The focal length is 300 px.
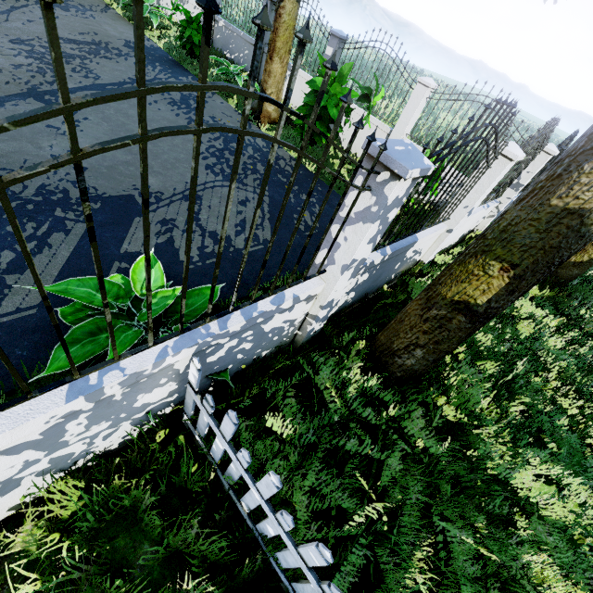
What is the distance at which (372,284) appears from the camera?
459 cm

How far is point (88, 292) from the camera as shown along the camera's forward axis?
2.67 m

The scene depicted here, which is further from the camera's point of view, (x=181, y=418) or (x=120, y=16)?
(x=120, y=16)

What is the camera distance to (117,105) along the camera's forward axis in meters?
6.76

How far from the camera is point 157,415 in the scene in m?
2.57

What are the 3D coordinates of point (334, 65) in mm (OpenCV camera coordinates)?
(166, -996, 1277)

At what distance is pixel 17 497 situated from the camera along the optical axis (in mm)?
2027

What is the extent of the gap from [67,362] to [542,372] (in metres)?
6.13

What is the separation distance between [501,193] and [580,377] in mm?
4222

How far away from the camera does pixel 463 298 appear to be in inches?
109

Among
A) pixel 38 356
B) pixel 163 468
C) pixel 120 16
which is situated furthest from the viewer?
pixel 120 16

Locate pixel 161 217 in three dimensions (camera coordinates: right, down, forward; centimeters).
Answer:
(-215, -127, 474)

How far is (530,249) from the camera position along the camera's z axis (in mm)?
2367

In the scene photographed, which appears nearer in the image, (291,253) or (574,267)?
(291,253)

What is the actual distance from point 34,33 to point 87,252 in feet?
28.7

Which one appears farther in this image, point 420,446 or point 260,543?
point 420,446

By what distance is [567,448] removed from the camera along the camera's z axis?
3754 millimetres

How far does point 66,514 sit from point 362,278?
3637mm

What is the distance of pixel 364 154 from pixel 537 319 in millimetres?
5940

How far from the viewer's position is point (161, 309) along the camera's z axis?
2764 mm

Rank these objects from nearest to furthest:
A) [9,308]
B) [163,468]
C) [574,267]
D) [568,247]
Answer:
1. [568,247]
2. [163,468]
3. [9,308]
4. [574,267]

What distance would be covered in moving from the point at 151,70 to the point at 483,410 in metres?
11.8

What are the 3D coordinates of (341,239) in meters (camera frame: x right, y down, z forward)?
(0.41, -0.52, 2.72)
